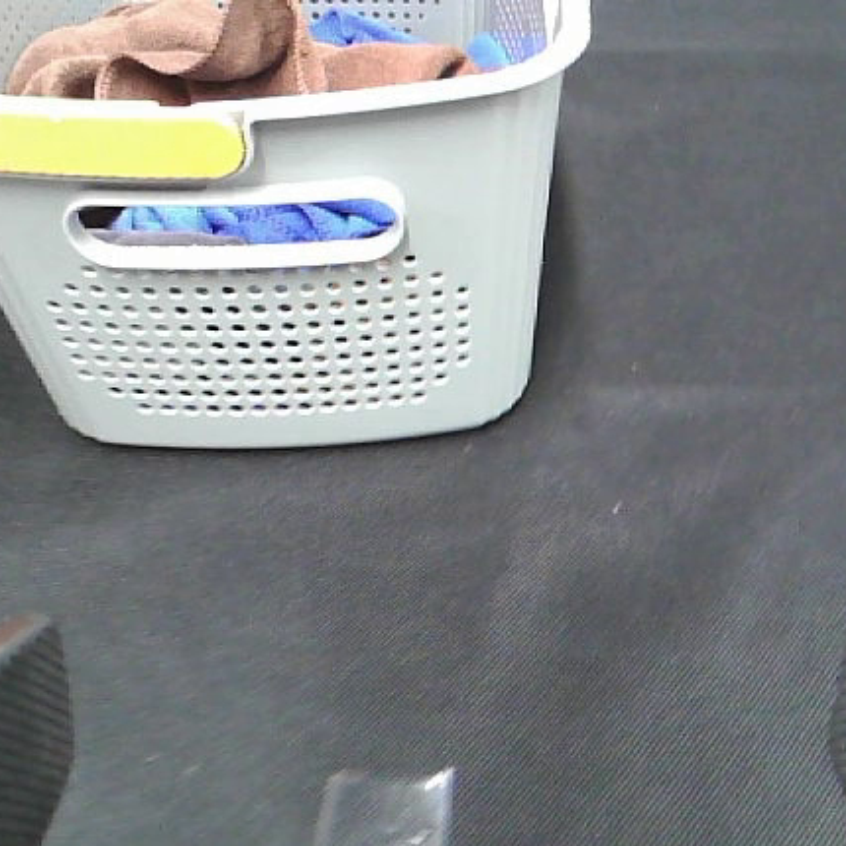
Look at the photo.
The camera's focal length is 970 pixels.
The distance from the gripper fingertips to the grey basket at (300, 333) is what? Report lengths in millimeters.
302 millimeters
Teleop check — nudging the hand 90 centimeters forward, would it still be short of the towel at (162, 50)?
no
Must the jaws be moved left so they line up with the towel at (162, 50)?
yes
